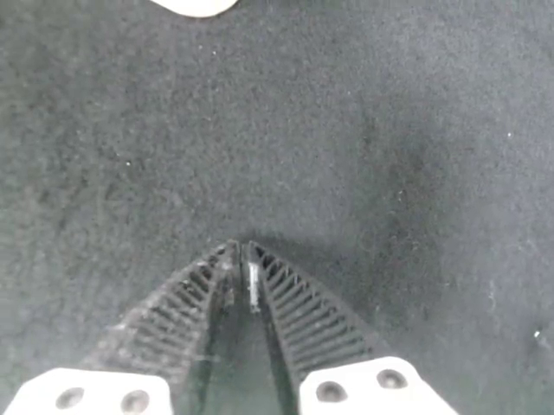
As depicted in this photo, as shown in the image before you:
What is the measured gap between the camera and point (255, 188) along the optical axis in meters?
0.131

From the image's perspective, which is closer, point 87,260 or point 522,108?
point 87,260

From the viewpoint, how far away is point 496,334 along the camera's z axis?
155 mm

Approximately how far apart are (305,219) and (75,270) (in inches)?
2.87

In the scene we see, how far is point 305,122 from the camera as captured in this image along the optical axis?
138 mm

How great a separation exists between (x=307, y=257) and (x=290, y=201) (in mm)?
20

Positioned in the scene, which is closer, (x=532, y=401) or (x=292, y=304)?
(x=292, y=304)

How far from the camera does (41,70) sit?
0.375 feet

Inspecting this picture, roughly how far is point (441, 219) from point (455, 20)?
80 mm

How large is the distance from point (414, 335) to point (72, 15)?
0.155 metres

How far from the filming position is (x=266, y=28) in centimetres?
13.5

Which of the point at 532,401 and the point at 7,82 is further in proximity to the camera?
the point at 532,401

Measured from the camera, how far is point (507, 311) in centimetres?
15.7

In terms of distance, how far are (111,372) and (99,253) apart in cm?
4.8

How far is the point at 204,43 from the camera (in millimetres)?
128

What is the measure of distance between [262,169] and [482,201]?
0.295 feet

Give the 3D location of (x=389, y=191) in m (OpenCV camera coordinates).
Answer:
(0.036, -0.006, 0.145)

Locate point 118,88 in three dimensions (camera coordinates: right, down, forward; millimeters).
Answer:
(-53, -37, 120)

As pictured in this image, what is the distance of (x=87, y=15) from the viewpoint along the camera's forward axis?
11.8cm

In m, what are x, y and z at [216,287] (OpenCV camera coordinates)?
(-0.021, 0.022, 0.108)

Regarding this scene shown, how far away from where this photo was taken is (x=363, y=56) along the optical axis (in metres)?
0.145
